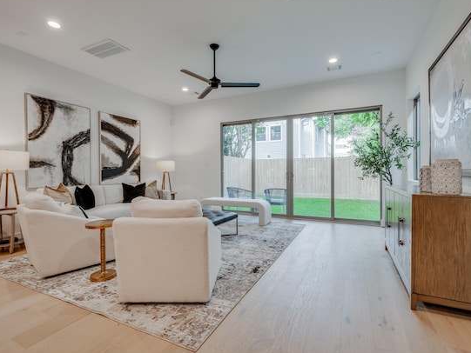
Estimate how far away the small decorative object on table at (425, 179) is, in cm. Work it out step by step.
Endpoints: (424, 165), (425, 193)
Actual span ≈ 24.9 cm
Apparent span = √((425 - 424)² + (193 - 165)²) = 28 px
Focal length ≈ 240 px
Depth = focal length × actual span / apparent span = 240 × 24.9 / 28 = 213.4 cm
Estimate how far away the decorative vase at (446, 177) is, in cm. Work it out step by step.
Endpoints: (446, 159), (446, 194)
Actual span ≈ 26.9 cm
Apparent span = 194 - 159 = 35 px
Depth = focal length × actual span / apparent span = 240 × 26.9 / 35 = 184.5 cm
